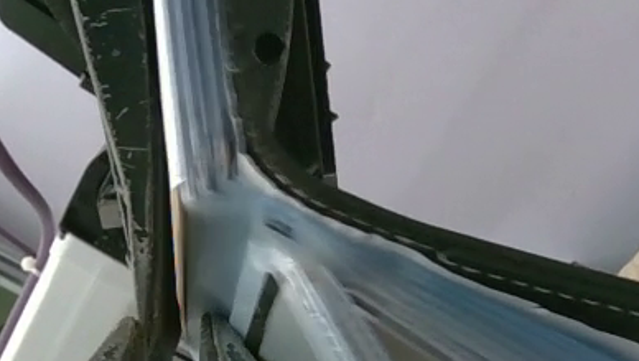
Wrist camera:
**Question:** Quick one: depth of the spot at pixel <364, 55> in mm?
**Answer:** 642 mm

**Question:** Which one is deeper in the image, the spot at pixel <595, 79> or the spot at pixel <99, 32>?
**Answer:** the spot at pixel <595, 79>

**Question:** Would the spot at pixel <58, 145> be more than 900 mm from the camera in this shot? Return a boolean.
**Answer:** false

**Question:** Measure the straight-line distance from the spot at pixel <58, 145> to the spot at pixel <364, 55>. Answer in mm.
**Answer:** 308 mm

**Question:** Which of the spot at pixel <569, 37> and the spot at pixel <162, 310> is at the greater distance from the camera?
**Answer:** the spot at pixel <569, 37>

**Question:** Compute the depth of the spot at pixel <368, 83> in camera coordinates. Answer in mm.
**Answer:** 652 mm

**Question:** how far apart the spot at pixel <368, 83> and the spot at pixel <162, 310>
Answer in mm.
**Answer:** 510 mm

